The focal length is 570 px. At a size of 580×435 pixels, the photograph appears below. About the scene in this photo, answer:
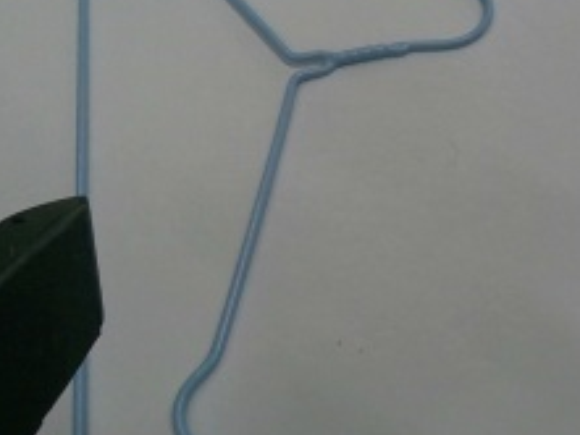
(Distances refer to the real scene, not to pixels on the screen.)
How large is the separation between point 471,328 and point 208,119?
14.2 centimetres

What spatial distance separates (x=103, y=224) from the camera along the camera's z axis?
240mm

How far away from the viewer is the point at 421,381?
7.64 inches

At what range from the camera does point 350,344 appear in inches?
7.99

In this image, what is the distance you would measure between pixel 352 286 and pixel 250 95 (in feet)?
0.334

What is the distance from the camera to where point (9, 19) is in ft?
0.989

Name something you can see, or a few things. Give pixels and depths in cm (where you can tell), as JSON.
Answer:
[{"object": "hook", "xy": [486, 9], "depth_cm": 26.0}, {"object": "hanger", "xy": [279, 140]}]

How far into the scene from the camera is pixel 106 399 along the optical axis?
0.680 feet

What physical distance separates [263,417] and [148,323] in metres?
0.056

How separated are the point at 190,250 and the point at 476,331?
11.2 centimetres

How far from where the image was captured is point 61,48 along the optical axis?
0.287 m

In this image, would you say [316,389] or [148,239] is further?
[148,239]

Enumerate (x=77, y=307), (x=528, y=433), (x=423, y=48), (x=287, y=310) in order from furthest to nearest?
(x=423, y=48) → (x=287, y=310) → (x=528, y=433) → (x=77, y=307)

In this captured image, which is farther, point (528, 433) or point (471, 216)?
point (471, 216)

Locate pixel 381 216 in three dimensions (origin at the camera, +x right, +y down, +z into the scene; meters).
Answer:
(0.036, -0.001, 0.223)

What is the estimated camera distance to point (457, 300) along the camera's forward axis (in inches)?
8.04

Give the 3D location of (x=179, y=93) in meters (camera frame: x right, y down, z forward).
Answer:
(-0.051, -0.058, 0.264)

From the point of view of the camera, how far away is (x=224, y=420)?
198 millimetres
